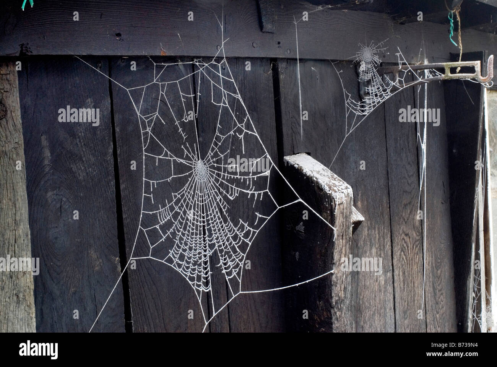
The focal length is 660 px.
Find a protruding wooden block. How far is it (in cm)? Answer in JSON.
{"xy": [318, 246], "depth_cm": 113.8}
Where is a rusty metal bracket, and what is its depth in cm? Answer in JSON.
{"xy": [445, 70], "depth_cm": 131.4}
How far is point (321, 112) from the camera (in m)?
1.28
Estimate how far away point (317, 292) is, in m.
1.15
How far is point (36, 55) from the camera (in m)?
1.02
